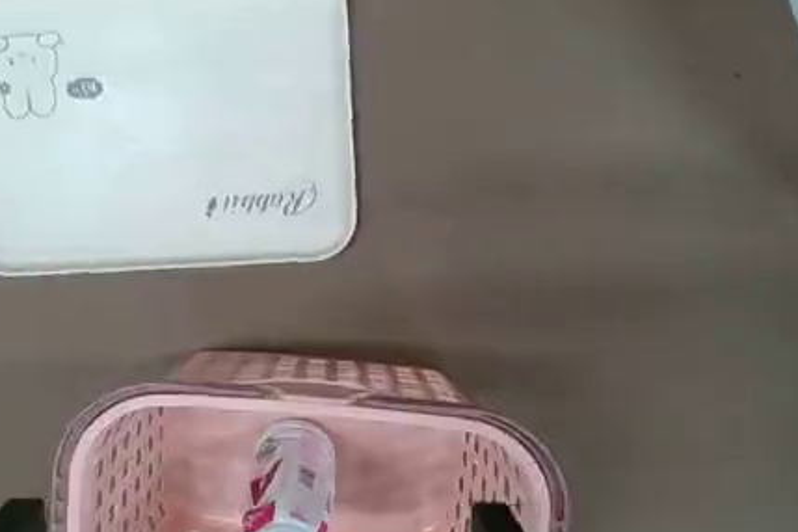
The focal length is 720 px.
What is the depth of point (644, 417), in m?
0.579
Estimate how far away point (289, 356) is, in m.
0.562
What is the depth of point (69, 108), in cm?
55.8
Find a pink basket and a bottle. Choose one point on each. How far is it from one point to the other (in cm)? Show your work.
Pink basket: pixel (151, 471), depth: about 56.3 cm
Bottle: pixel (291, 490), depth: about 46.3 cm
Offset across the image: about 11.1 cm
Depth offset = 56.3 - 46.3 = 10.0 cm
Total distance = sqrt(offset across the image^2 + depth offset^2) = sqrt(11.1^2 + 10.0^2) = 14.9 cm
